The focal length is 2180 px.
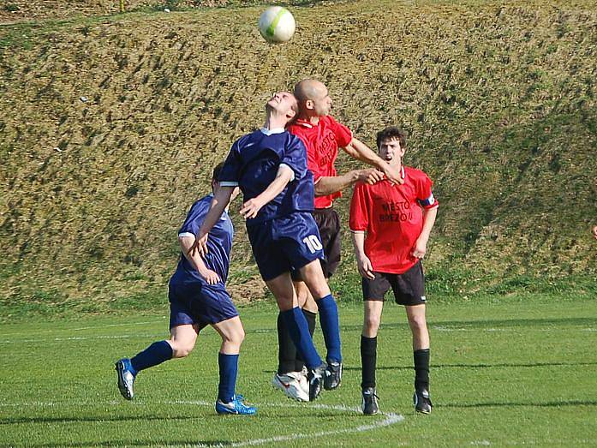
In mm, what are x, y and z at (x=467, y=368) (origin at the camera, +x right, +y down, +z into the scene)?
(1769, 1517, 22812)

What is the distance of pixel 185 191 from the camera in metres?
66.4

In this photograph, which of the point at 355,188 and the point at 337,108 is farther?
the point at 337,108

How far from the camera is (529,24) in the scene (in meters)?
74.9

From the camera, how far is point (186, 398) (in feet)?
64.2

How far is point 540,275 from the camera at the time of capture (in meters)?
53.6

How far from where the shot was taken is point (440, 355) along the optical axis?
25.5m

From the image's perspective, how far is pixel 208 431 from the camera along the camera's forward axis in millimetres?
15453

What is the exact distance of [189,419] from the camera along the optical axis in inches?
664

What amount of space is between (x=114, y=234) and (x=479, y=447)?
50443mm

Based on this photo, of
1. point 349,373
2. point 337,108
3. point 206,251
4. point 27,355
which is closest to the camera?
point 206,251

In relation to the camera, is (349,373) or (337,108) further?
(337,108)

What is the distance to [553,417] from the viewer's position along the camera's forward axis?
1572 centimetres

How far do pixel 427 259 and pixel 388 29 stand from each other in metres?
22.3

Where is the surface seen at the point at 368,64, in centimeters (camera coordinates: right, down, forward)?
(238, -541, 7387)

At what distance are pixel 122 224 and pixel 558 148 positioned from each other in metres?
12.9

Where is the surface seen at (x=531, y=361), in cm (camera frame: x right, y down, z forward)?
(254, 150, 2375)

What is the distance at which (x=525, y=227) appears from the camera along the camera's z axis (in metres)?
57.7

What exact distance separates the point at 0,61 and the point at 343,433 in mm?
64917

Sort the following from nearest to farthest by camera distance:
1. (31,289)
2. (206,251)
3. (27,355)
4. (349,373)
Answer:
1. (206,251)
2. (349,373)
3. (27,355)
4. (31,289)

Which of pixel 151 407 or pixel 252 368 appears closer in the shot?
pixel 151 407

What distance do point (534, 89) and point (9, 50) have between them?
2102 cm

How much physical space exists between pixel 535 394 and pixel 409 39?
189ft
